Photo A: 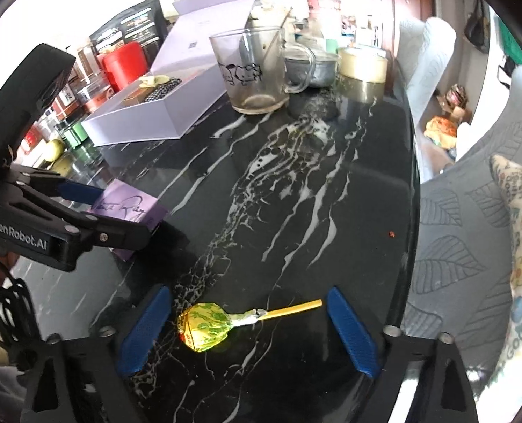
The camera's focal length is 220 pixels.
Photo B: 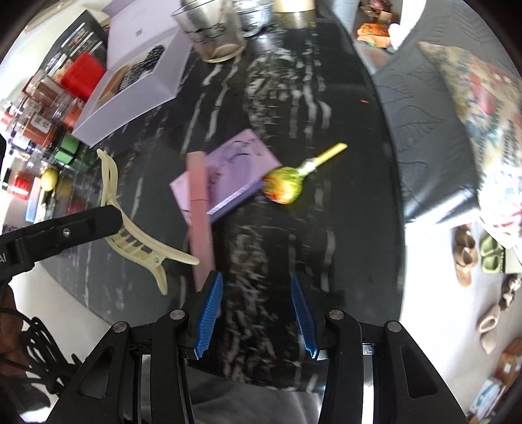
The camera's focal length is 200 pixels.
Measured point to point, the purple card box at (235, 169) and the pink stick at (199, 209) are 43 millimetres apart.
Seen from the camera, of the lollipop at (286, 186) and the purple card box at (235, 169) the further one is the purple card box.
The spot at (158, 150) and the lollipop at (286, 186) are 169 millimetres apart.
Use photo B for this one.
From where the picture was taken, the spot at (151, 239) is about 119 millimetres away.
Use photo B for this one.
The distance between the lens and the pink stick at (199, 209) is 146 millimetres.
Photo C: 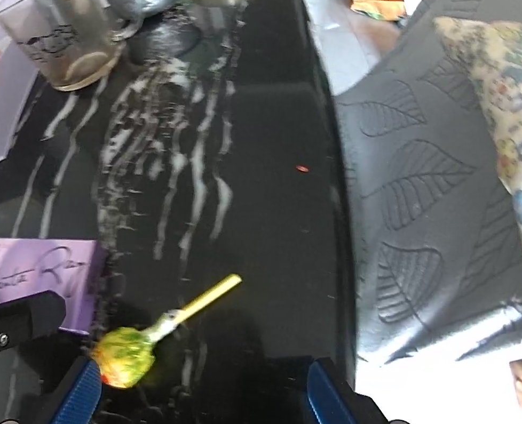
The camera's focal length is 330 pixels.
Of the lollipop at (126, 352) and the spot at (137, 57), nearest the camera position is the lollipop at (126, 352).
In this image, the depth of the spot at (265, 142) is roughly 200 millimetres.
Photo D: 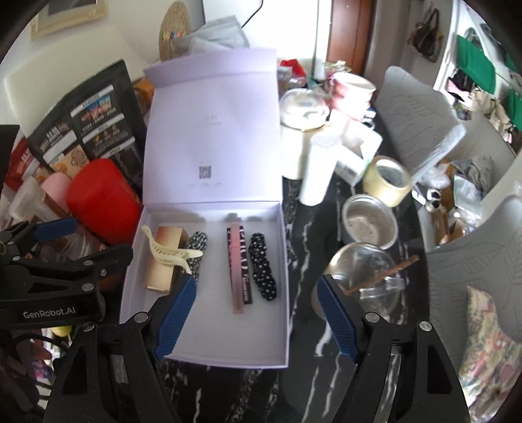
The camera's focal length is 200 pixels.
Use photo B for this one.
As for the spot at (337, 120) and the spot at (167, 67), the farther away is the spot at (167, 67).
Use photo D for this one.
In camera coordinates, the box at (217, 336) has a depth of 245 millimetres.
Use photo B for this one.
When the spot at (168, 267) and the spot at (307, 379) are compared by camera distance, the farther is the spot at (168, 267).
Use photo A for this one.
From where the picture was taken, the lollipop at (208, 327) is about 92 millimetres away.
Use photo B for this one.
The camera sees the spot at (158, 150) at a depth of 212 millimetres.
